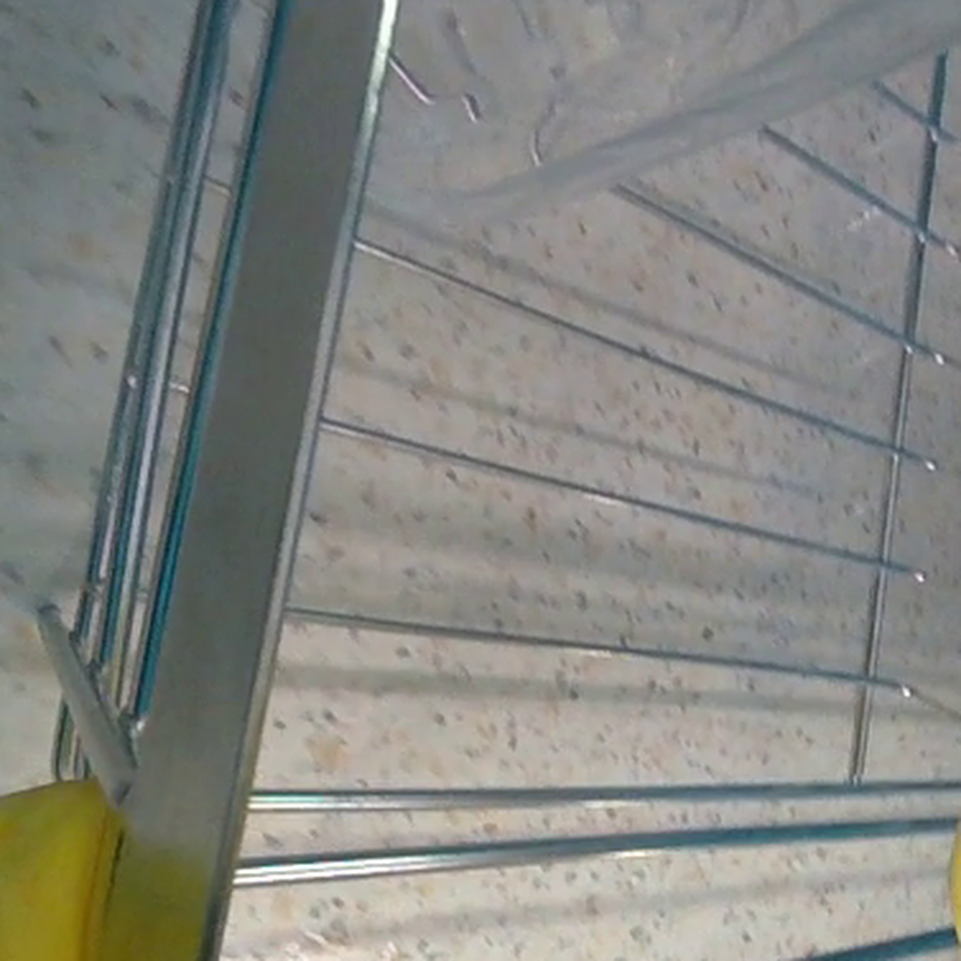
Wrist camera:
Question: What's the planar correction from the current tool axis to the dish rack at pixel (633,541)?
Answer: right: 0.021 m / down: 0.049 m

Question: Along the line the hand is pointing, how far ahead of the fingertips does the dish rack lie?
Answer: 0.138 m

